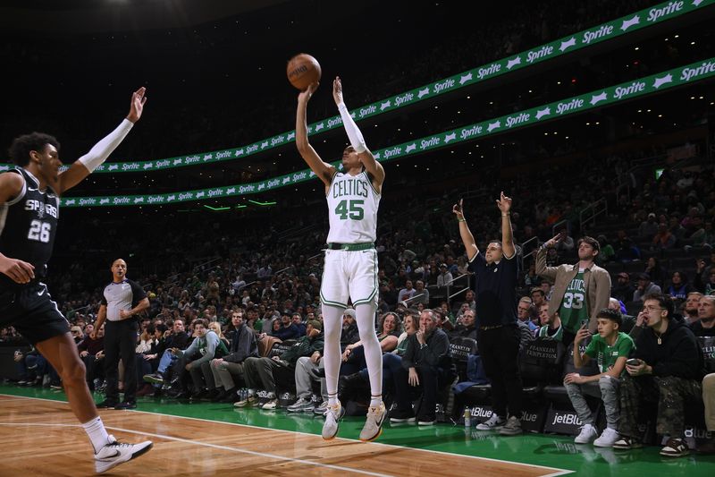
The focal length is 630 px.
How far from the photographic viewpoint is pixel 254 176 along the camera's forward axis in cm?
3650

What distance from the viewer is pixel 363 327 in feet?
16.1

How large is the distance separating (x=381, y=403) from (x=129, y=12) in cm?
3170

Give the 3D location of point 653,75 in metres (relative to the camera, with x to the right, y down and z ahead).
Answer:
(8.14, -4.47, 17.41)

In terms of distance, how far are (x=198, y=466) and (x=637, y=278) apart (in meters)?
9.42

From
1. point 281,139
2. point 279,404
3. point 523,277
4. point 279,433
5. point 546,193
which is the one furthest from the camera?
point 281,139

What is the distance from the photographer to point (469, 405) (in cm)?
707

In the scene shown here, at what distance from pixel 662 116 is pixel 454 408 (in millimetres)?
19637

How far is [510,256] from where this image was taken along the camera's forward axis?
20.8ft

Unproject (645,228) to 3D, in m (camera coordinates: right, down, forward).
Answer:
(6.18, -0.21, 13.59)

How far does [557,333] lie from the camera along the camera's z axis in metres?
6.82

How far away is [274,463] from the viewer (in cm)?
447

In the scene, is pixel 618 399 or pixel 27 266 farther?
pixel 618 399

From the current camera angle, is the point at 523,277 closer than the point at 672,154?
Yes

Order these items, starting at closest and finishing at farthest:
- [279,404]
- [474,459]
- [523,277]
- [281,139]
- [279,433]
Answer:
1. [474,459]
2. [279,433]
3. [279,404]
4. [523,277]
5. [281,139]

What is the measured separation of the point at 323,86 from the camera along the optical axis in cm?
3228

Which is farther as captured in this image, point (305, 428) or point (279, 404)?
point (279, 404)

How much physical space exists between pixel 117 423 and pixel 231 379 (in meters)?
2.91

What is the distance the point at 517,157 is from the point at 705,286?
15.3 m

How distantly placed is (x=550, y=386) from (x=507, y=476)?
2.57 m

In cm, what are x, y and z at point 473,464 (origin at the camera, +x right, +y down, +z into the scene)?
(82, 160, 447)

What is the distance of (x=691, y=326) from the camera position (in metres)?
6.34

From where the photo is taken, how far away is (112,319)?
8.39 m
